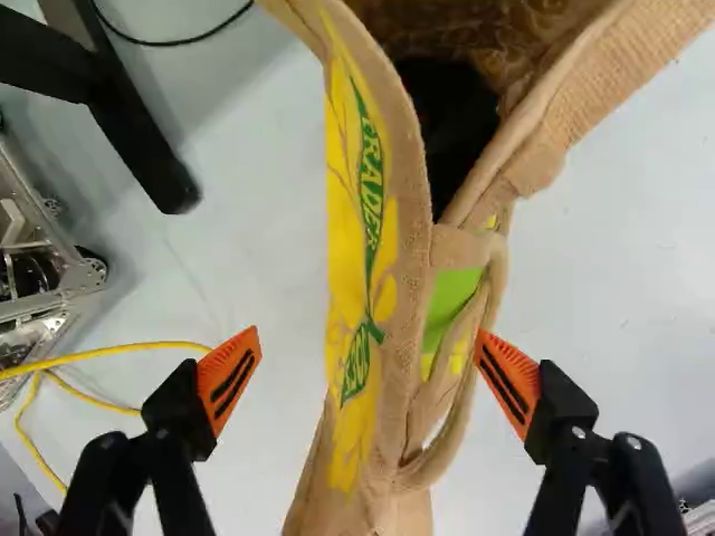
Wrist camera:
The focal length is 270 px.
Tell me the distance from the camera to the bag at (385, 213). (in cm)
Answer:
14.1 centimetres.
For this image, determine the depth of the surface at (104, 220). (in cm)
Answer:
48.3 centimetres.
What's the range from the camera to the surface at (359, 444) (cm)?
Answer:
21.1 centimetres.
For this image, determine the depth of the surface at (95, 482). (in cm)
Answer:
8.5 centimetres.
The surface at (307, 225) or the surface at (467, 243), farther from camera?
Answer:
The surface at (307, 225).
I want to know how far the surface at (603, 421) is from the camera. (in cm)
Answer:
39.8 centimetres.
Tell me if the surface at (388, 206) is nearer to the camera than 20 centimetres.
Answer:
Yes.
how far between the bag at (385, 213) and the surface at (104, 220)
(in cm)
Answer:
60.7 centimetres.
